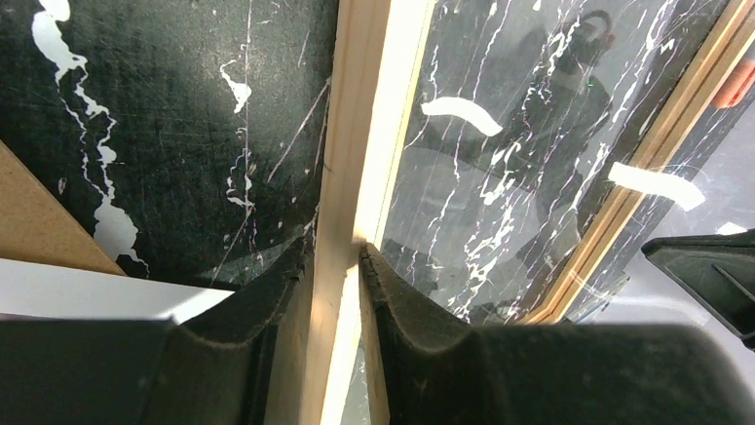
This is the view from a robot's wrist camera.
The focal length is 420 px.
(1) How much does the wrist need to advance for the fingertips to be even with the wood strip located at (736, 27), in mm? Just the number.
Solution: 203
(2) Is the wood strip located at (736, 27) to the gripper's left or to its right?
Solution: right
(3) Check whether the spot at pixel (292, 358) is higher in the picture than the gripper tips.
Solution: no
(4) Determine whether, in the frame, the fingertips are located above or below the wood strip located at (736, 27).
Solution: below
